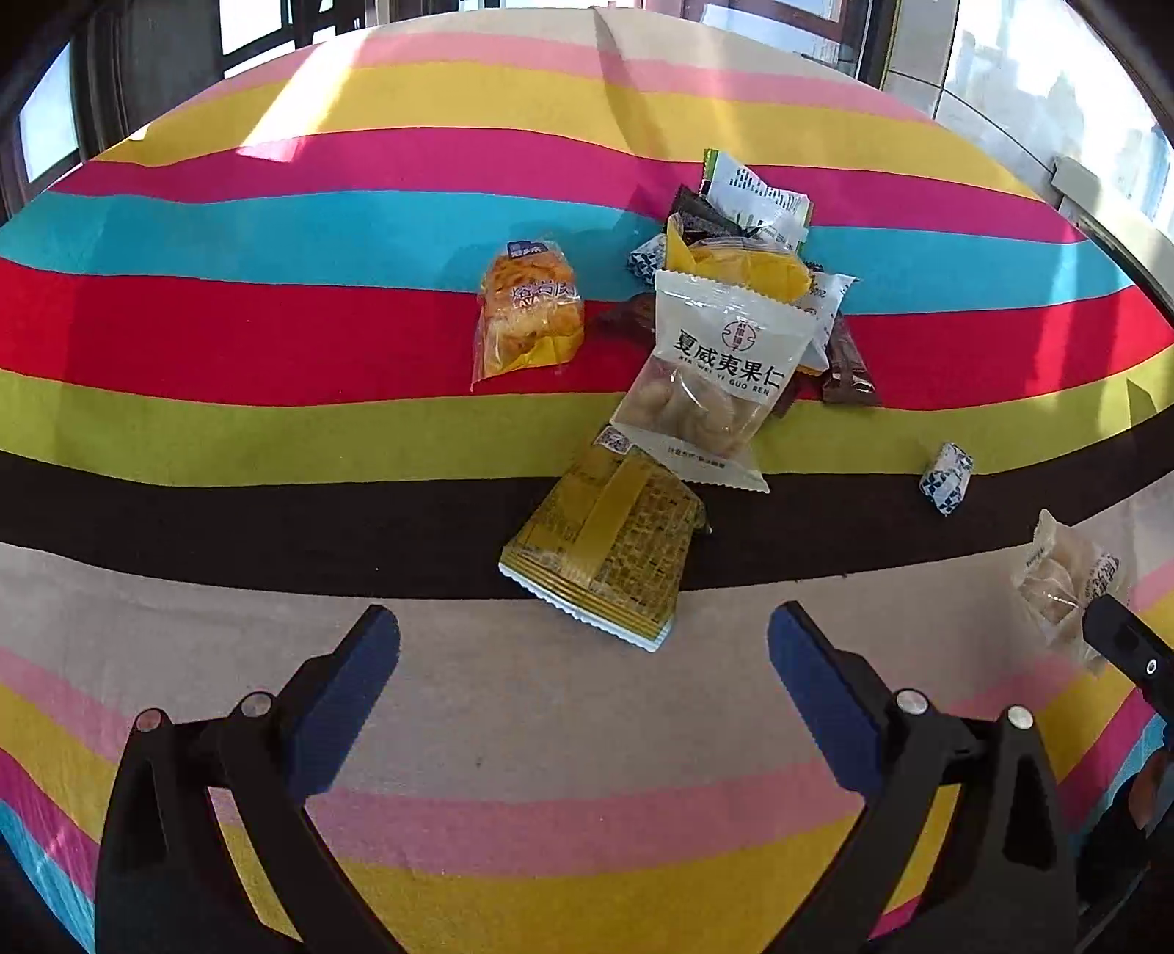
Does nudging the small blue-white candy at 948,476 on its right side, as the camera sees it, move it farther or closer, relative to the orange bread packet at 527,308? Closer
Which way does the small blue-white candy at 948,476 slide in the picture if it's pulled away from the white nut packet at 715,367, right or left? Right
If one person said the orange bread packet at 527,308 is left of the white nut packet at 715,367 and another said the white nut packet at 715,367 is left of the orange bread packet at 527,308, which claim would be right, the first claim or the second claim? The first claim
